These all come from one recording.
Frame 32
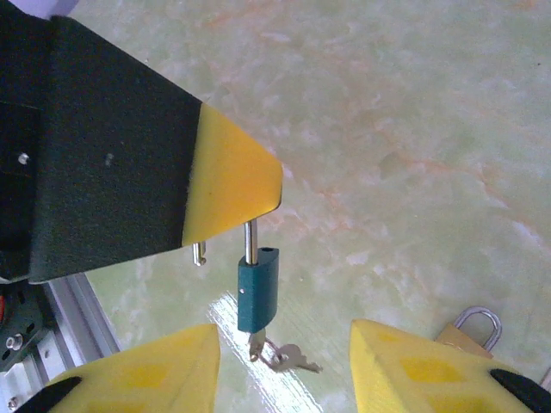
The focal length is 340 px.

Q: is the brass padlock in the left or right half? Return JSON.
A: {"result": "right"}
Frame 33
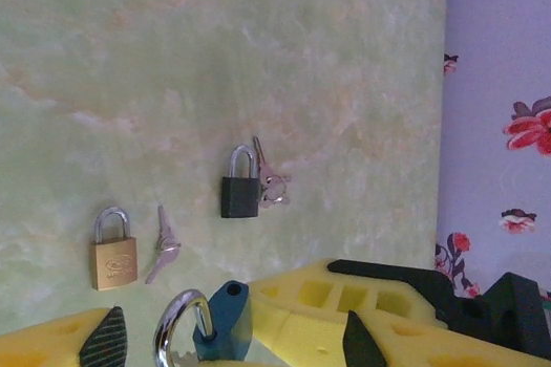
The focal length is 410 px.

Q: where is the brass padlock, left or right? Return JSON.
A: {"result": "left"}
